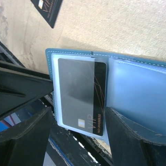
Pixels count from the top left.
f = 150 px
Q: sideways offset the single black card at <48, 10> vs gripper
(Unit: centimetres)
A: From here, 3.8 cm to the left.
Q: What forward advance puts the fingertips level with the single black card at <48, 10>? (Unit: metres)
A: Looks like 0.116 m.
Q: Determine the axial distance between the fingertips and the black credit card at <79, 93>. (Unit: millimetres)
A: 23 mm along the approach axis.
